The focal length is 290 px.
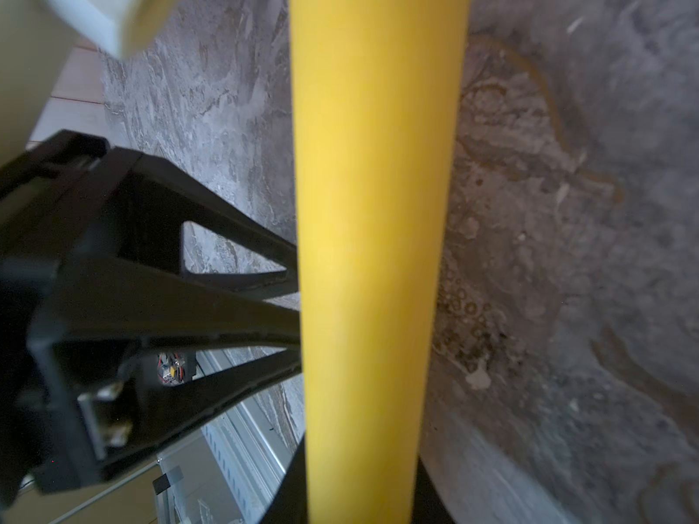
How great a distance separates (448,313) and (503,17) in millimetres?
78

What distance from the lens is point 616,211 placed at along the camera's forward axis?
6.4cm

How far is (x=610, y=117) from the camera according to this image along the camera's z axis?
6.1 centimetres

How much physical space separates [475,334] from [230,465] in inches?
12.74

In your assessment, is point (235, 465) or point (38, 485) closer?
point (38, 485)

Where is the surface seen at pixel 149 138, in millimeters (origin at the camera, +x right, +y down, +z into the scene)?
(-206, -120, 307)

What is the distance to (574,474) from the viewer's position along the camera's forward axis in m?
0.065

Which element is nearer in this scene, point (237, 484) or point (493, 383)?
point (493, 383)

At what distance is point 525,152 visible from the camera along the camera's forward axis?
0.074 m

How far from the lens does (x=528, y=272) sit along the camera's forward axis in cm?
7.9

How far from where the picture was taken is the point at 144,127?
31.6cm

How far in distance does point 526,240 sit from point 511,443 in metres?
0.059

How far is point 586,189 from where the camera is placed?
6.7 centimetres

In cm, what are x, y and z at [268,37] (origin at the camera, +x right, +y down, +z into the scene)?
(-3.8, -10.0, 13.9)

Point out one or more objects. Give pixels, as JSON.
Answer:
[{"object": "curled yellow document", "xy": [372, 226]}]

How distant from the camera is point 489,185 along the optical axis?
0.267 ft

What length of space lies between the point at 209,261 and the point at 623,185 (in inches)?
10.15
